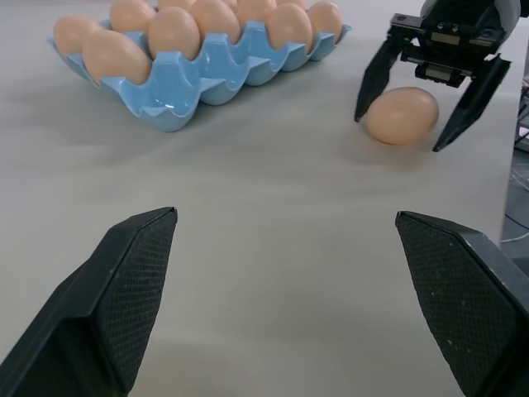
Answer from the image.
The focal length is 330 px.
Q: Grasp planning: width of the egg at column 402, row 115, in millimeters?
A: I'd estimate 43mm.
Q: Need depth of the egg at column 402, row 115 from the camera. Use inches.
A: Approximately 7.9in.
